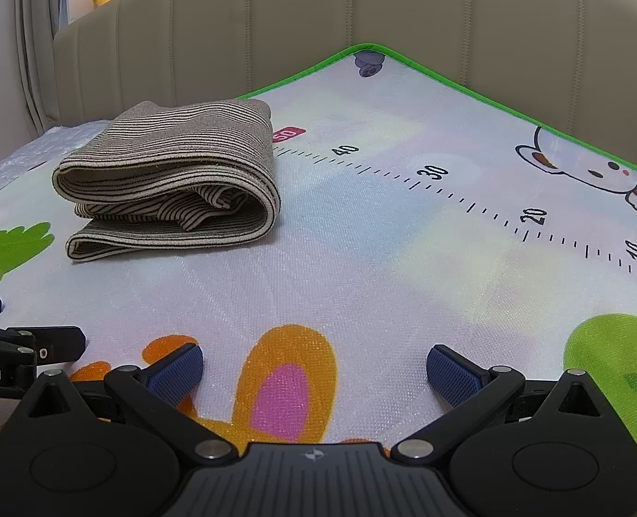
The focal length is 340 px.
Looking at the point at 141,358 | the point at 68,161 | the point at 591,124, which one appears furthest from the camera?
the point at 591,124

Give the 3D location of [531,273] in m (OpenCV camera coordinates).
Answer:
(0.127, 0.008, 0.178)

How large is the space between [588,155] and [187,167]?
1.555ft

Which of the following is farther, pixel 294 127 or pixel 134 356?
pixel 294 127

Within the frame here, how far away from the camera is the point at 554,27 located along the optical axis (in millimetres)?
330

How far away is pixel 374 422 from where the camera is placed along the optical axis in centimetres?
12.0

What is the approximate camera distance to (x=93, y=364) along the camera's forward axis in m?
0.141

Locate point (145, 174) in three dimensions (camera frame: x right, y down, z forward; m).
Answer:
(-0.109, -0.054, 0.193)

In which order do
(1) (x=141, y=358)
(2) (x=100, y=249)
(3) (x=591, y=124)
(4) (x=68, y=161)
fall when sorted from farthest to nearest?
(3) (x=591, y=124) → (2) (x=100, y=249) → (4) (x=68, y=161) → (1) (x=141, y=358)

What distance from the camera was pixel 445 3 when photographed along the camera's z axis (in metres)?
0.381

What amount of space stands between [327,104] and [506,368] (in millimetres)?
445

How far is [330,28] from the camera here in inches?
18.06

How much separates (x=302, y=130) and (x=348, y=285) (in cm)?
28.7

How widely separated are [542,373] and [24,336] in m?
0.224

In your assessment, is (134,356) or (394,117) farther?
(394,117)

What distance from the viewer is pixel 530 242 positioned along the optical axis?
20.6cm

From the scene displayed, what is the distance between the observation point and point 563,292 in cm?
15.9

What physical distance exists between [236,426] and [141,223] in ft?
0.543

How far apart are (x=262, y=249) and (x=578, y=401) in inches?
7.15

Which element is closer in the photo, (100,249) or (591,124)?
(100,249)

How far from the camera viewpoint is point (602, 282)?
161 millimetres

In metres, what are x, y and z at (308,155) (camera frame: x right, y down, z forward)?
(-0.009, -0.104, 0.335)

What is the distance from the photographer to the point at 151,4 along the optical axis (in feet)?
1.684
